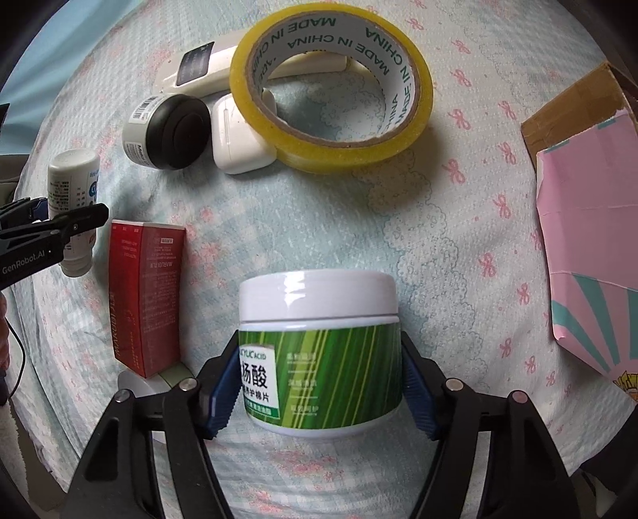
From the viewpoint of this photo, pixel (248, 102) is 7.3 cm away.
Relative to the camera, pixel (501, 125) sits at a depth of 9.5 cm.
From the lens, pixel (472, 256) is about 11.2 cm away.
